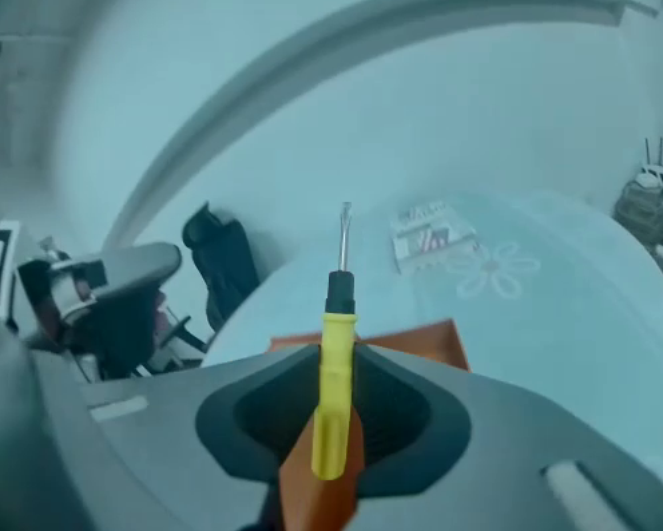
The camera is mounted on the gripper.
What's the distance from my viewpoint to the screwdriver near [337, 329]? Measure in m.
0.107 m
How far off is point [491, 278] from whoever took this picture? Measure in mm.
264 mm
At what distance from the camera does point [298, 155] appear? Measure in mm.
798 mm
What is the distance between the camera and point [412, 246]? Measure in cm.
39.7 cm
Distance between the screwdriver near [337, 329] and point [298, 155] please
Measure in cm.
87.0 cm
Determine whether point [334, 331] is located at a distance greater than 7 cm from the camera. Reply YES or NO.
YES
